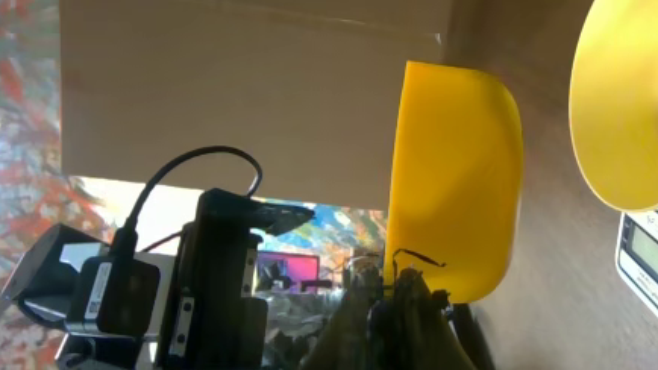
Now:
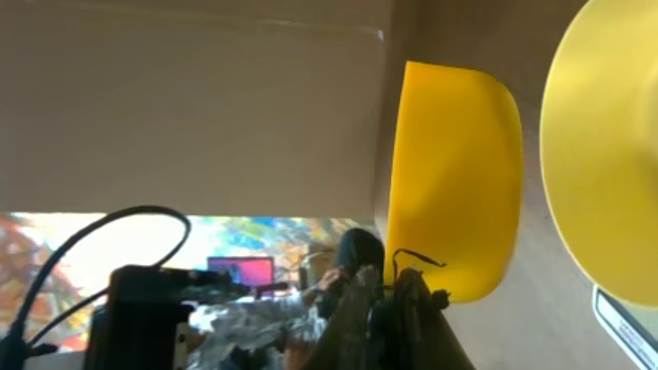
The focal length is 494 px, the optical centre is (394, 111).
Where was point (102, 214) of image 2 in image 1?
[173, 187]
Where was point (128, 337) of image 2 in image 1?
[210, 247]
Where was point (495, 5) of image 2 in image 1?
[546, 2]
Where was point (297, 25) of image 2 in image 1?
[361, 24]
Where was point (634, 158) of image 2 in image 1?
[652, 113]
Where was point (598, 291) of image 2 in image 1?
[620, 247]
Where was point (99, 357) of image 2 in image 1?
[187, 260]
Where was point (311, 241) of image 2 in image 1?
[357, 245]
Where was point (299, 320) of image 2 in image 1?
hidden
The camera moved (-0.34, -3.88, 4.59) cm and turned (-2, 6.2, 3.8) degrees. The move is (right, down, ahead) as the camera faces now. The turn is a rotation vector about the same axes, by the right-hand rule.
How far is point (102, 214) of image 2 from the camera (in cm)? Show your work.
In image 1: (173, 187)
Lens distortion: small
Corrected for the turn = (173, 187) rotated by (2, -6.2, -3.8) degrees = (112, 190)
Shift in y = 190 - 214 = -24 px
Pixels from centre = 190 - 111 = 79 px
Depth = (focal length * move down - pixels from centre * move ahead) / shift = (494 * (-3.88) - 79 * 4.59) / (-24) = (-1916.72 - 362.61) / (-24) = -2279.33 / (-24) = 95.0 cm
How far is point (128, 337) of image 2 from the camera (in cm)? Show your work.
In image 1: (210, 247)
Lens distortion: small
Corrected for the turn = (210, 247) rotated by (2, -6.2, -3.8) degrees = (158, 249)
Shift in y = 249 - 337 = -88 px
Pixels from centre = 249 - 111 = 138 px
Depth = (focal length * move down - pixels from centre * move ahead) / shift = (494 * (-3.88) - 138 * 4.59) / (-88) = (-1916.72 - 633.42) / (-88) = -2550.14 / (-88) = 29.0 cm
